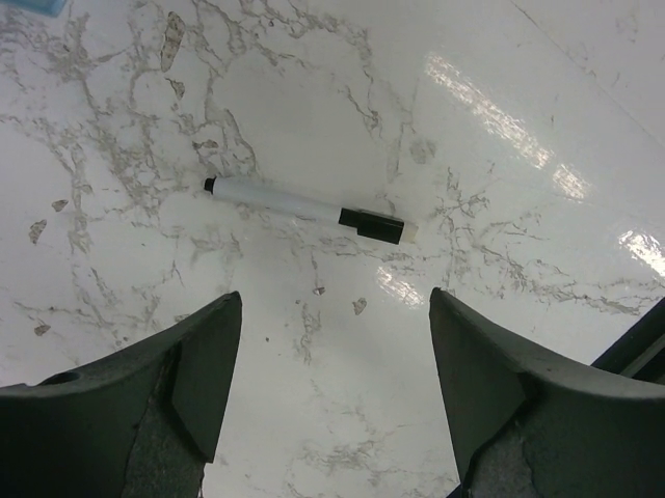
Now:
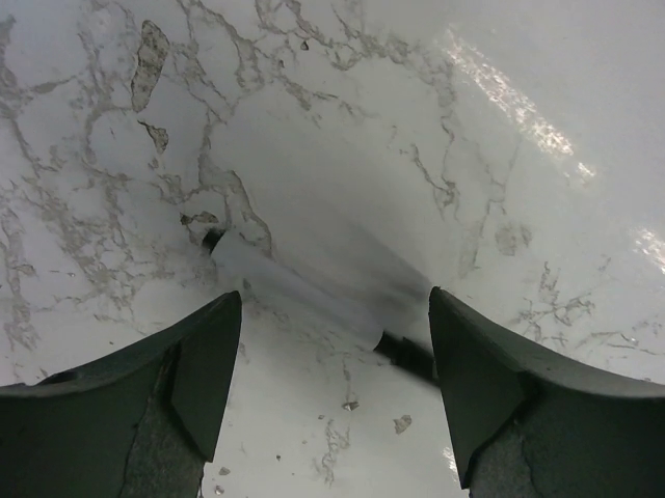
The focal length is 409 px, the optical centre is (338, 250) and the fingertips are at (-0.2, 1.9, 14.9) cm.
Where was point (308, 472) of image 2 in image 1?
[290, 352]
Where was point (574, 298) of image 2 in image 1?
[473, 195]
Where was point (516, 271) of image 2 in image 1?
[428, 175]
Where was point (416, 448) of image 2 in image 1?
[370, 329]
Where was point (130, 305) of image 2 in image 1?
[157, 213]
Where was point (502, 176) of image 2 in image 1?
[409, 105]
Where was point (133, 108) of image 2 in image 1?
[161, 69]
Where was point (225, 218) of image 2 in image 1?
[223, 144]
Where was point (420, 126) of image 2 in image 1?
[349, 73]
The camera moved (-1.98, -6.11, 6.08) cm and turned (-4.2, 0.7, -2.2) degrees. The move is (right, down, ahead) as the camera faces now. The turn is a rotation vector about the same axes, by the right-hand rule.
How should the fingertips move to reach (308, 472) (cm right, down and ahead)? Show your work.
Same point in image 1: (290, 352)
Lens distortion: small
Corrected for the turn = (290, 352) rotated by (4.2, -0.7, 2.2) degrees = (282, 319)
Disparity in y = 319 - 472 = -153 px
Pixels from centre = 319 - 250 = 69 px
Depth = (focal length * move down - pixels from centre * move ahead) / disparity = (409 * (-6.11) - 69 * 6.08) / (-153) = (-2498.99 - 419.52) / (-153) = -2918.51 / (-153) = 19.1 cm
Right of the camera = (x - centre x) * depth / focal length = (308 - 338) * 19.1 / 409 = -1.4 cm
Down from the camera = (y - centre y) * depth / focal length = (472 - 250) * 19.1 / 409 = 10.4 cm
Offset = (right, down, depth) - fingertips = (-1.4, 10.4, 19.1) - (-0.2, 1.9, 14.9) = (-1.2, 8.5, 4.2) cm
Between the fingers? no
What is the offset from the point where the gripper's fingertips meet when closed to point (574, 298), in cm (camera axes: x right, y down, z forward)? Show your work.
Same point in image 1: (473, 195)
Lens distortion: small
Corrected for the turn = (473, 195) rotated by (4.2, -0.7, 2.2) degrees = (472, 170)
Disparity in y = 170 - 298 = -128 px
Pixels from centre = 170 - 250 = -80 px
Depth = (focal length * move down - pixels from centre * move ahead) / disparity = (409 * (-6.11) - (-80) * 6.08) / (-128) = (-2498.99 - (-486.4)) / (-128) = -2012.59 / (-128) = 15.7 cm
Right of the camera = (x - centre x) * depth / focal length = (574 - 338) * 15.7 / 409 = 9.1 cm
Down from the camera = (y - centre y) * depth / focal length = (298 - 250) * 15.7 / 409 = 1.8 cm
Offset = (right, down, depth) - fingertips = (9.1, 1.8, 15.7) - (-0.2, 1.9, 14.9) = (9.3, -0.1, 0.8) cm
Between the fingers? no
